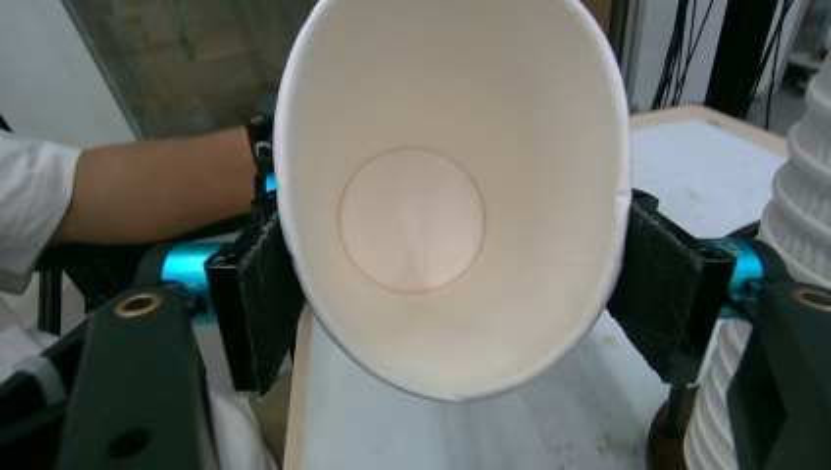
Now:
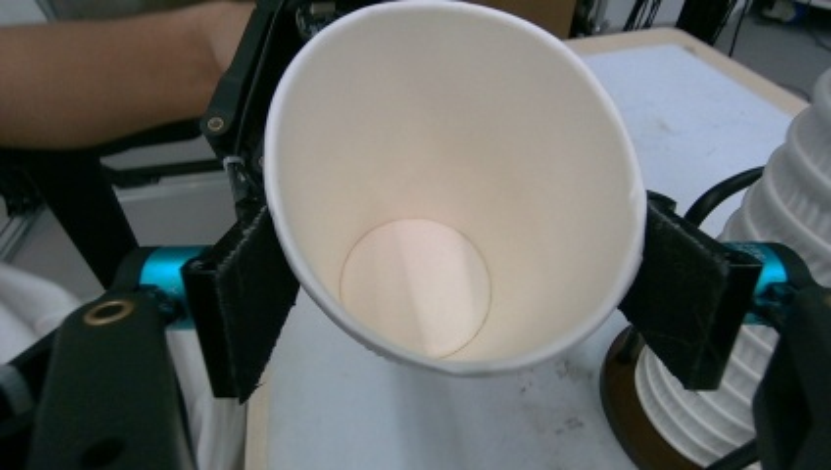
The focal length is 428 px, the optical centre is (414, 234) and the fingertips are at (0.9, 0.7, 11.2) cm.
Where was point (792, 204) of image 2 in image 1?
[788, 245]
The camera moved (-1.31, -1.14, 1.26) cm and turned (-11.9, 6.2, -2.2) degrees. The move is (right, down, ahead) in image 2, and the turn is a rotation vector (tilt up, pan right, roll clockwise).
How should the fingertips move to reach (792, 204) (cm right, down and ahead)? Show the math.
In image 1: (788, 245)
Lens distortion: small
Corrected for the turn = (788, 245) rotated by (11.9, -6.2, 2.2) degrees = (718, 171)
Parallax in x = 718 − 792 = -74 px
Pixels from centre = 718 − 414 = 304 px
Depth = (focal length × move right − pixels from centre × move ahead) ÷ parallax = (428 × (-1.31) − 304 × 1.26) ÷ (-74) = (-560.68 − 383.04) ÷ (-74) = -943.72 ÷ (-74) = 12.8 cm
Right of the camera = (x − centre x) × depth ÷ focal length = (792 − 414) × 12.8 ÷ 428 = 11.3 cm
Down from the camera = (y − centre y) × depth ÷ focal length = (204 − 234) × 12.8 ÷ 428 = -0.9 cm
From the fingertips = (right, down, depth) − fingertips = (11.3, -0.9, 12.8) − (0.9, 0.7, 11.2) = (10.4, -1.6, 1.6) cm
Would the fingertips close on that exact spot? no
